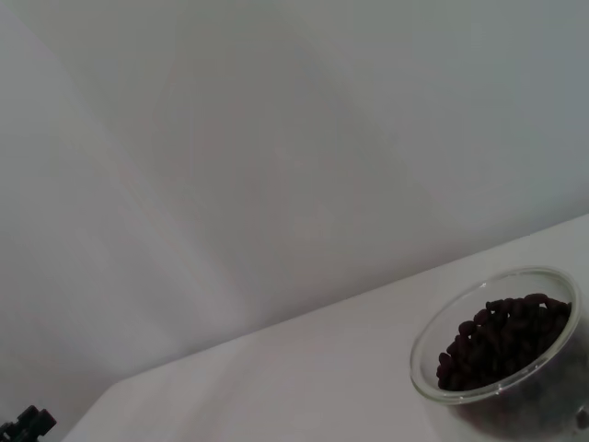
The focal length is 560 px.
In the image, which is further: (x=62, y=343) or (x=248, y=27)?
(x=62, y=343)

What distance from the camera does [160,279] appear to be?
736 millimetres

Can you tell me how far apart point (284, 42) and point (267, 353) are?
0.335m

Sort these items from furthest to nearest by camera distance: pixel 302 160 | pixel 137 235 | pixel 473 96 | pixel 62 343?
1. pixel 62 343
2. pixel 137 235
3. pixel 302 160
4. pixel 473 96

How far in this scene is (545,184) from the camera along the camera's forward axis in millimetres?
453

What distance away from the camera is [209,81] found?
1.737 feet

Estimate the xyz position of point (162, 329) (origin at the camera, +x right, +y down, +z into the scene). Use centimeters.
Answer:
(-19.7, 15.2, 79.7)

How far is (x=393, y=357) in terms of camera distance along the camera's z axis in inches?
17.60

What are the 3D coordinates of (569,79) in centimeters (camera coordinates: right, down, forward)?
(18.9, -10.1, 39.7)

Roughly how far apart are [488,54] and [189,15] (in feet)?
0.849

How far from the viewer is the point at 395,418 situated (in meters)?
0.387

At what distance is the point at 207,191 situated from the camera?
0.613 meters

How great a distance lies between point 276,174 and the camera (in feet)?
1.845

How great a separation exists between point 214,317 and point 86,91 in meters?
0.322

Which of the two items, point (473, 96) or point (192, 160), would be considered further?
point (192, 160)

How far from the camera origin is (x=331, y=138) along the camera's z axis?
1.679 ft

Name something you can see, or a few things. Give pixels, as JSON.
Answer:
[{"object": "glass", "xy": [498, 344]}]

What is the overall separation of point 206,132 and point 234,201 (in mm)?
82
